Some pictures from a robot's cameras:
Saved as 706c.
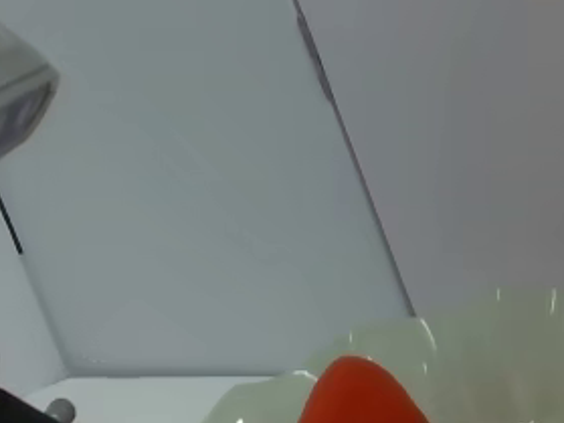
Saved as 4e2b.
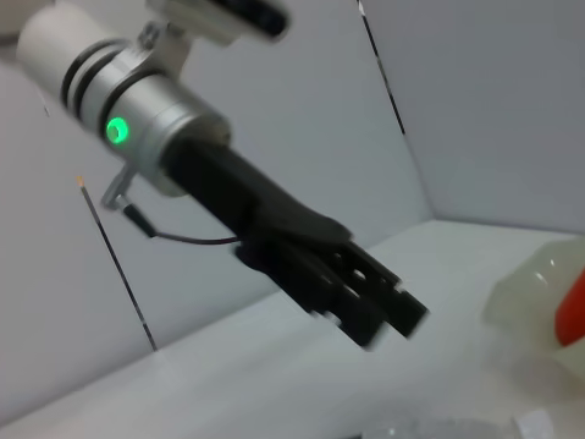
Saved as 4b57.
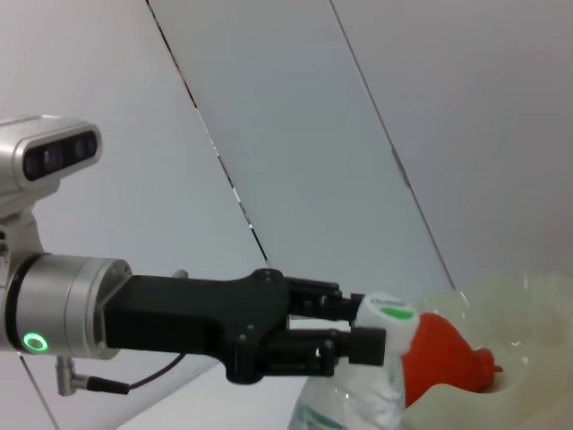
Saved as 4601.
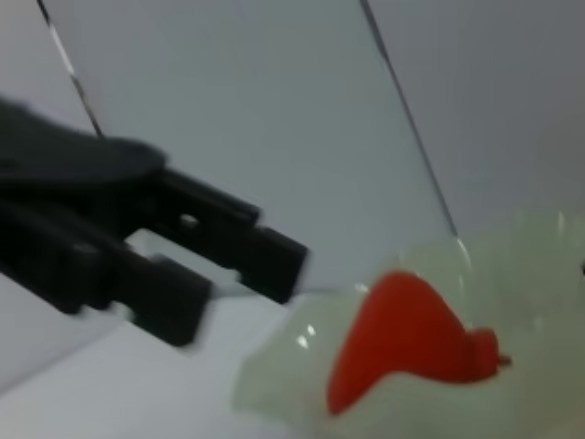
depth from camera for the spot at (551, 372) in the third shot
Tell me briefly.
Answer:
Close to 40.1 cm.
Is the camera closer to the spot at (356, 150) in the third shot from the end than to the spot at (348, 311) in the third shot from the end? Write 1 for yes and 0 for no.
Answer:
0
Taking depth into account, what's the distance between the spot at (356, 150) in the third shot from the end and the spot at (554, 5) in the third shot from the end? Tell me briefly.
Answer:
Close to 36.4 cm.
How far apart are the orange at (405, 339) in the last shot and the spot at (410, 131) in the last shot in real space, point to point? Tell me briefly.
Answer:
roughly 21.9 cm
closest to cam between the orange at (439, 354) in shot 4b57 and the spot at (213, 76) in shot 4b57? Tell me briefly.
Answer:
the orange at (439, 354) in shot 4b57
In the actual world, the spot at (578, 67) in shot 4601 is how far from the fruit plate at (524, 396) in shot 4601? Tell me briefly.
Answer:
About 20.1 cm apart.
